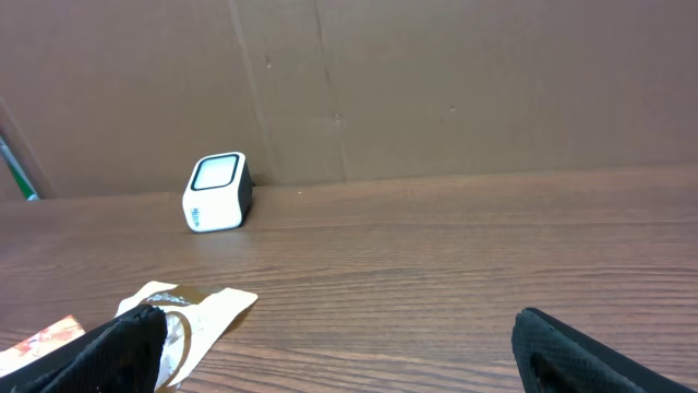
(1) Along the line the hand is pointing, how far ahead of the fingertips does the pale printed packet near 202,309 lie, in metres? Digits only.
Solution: 0.232
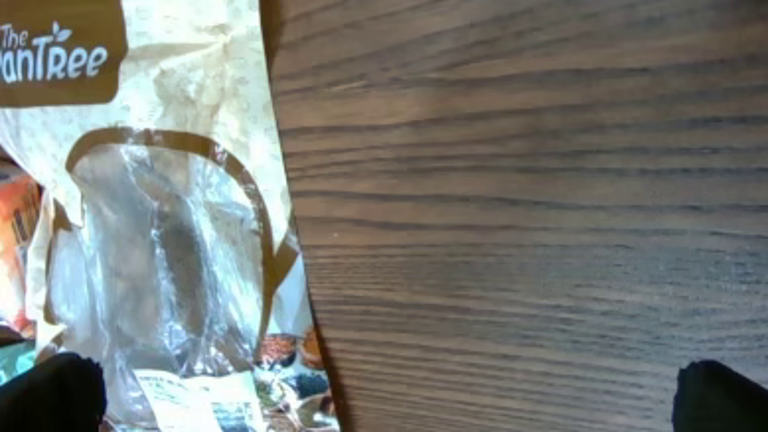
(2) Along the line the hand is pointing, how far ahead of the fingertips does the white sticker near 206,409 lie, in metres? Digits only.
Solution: 0.101
